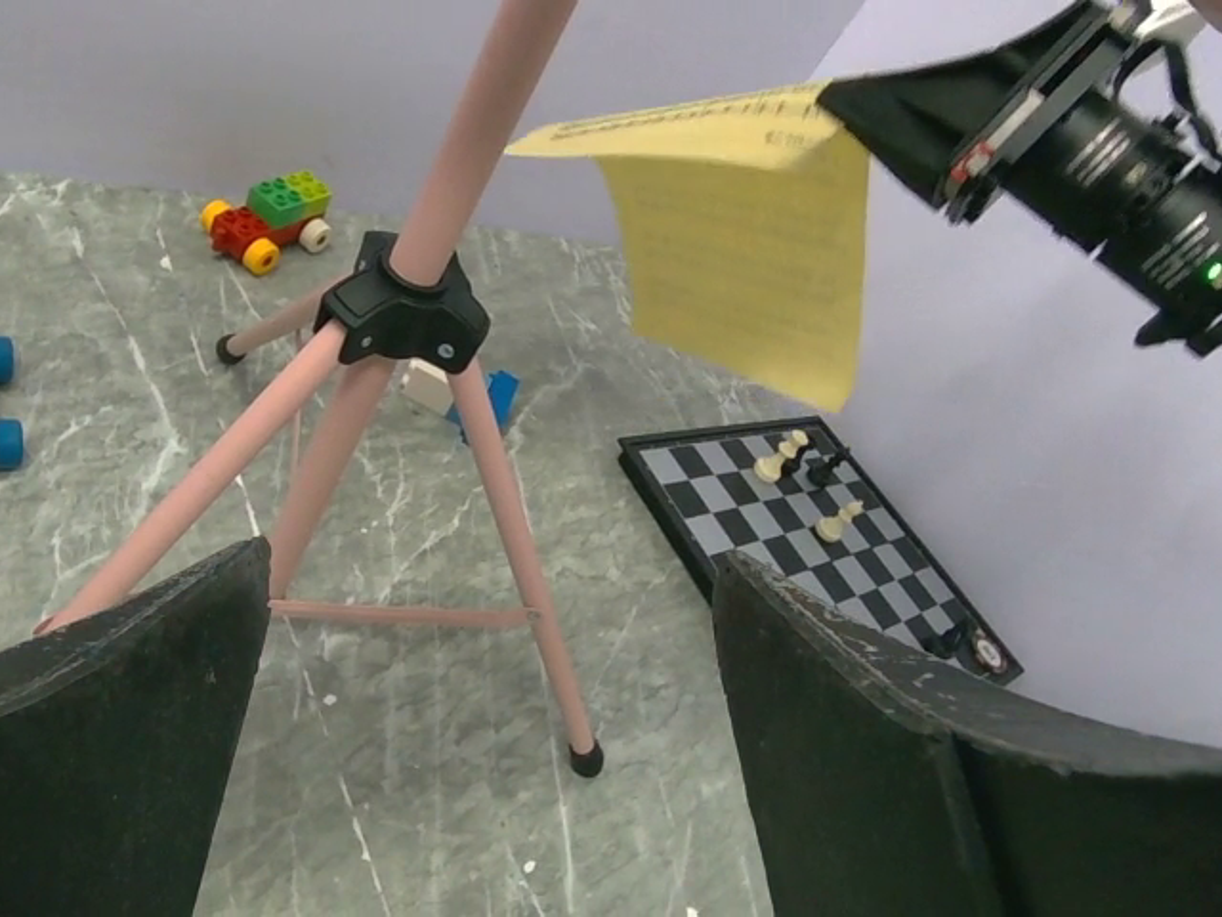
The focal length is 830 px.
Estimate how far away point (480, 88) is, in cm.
24.0
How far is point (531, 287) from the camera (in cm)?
82.6
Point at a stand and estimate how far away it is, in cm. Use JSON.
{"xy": [394, 314], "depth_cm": 28.3}
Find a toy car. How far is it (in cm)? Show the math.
Pixel: (275, 220)
Opposite edges: (212, 248), (330, 202)
Apparent size = √((330 − 212)² + (248 − 202)²) = 127 px
Real size ≈ 10.6 cm
Depth = focal length × real size ÷ apparent size = 830 × 10.6 ÷ 127 = 69.3 cm
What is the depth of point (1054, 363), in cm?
72.1
